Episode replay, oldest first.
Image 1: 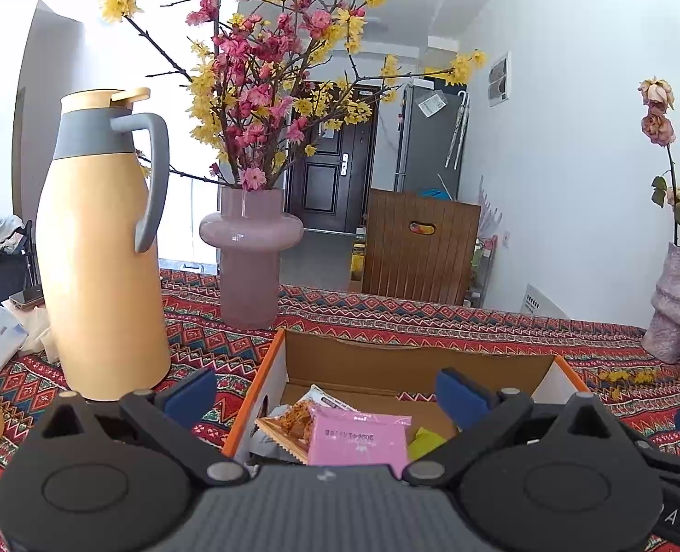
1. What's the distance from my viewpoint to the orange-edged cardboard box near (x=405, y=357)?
~353 millimetres
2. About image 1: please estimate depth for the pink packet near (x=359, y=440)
~197 millimetres
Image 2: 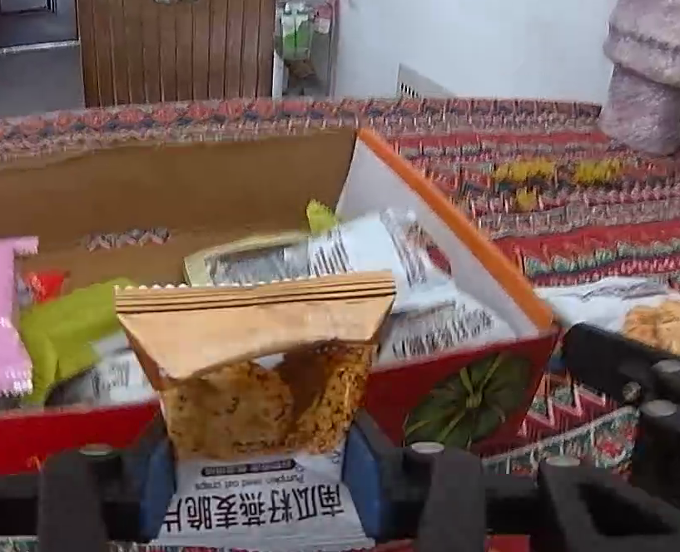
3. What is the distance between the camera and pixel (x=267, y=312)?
~122 millimetres
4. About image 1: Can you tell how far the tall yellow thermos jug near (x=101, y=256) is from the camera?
~251 millimetres
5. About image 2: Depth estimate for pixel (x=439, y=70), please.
~1442 millimetres
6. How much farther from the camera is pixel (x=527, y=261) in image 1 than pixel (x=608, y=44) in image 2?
834 millimetres
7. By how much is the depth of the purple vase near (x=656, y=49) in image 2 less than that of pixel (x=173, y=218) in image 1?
2015 millimetres
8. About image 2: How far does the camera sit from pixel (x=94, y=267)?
~363 millimetres
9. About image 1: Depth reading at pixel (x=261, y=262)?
~468 millimetres
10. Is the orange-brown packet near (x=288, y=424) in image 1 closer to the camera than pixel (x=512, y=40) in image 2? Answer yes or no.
Yes
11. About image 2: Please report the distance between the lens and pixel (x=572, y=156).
~628 millimetres
